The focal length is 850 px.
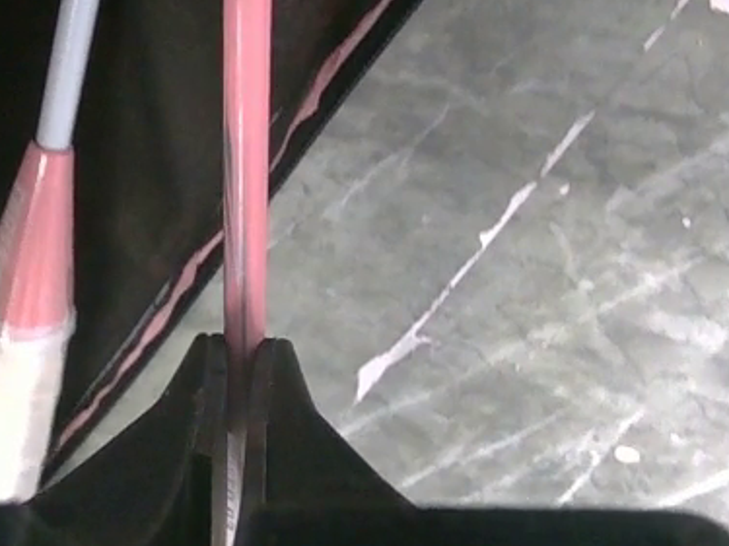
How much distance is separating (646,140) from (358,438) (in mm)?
126

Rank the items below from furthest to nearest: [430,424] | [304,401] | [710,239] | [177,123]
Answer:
[430,424], [710,239], [177,123], [304,401]

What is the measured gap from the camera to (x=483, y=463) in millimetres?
284

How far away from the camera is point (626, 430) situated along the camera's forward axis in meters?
0.28

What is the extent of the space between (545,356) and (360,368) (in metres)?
0.06

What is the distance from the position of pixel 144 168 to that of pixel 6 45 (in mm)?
49

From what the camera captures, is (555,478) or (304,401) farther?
(555,478)

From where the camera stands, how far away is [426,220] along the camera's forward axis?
0.24 meters

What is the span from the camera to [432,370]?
0.27 metres

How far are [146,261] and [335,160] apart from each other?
64mm

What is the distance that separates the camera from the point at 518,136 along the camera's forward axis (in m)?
0.23

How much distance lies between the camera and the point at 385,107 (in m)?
0.23

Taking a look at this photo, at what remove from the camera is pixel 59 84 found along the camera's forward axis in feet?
0.70

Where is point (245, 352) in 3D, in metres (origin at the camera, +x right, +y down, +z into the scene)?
(-0.019, 0.012, 0.130)

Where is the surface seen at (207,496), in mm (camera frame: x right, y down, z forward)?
(-15, 21, 77)

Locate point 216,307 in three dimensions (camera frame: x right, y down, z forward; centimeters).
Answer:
(-4.5, 1.1, 25.4)

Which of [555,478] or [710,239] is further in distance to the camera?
[555,478]

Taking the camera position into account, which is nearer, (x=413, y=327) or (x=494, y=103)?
(x=494, y=103)

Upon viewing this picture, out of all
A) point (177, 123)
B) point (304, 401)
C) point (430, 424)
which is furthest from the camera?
point (430, 424)

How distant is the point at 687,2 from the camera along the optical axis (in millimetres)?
218

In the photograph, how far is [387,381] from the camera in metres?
0.27

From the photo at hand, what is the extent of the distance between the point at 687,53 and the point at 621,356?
0.09 meters

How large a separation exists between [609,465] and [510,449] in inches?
1.31
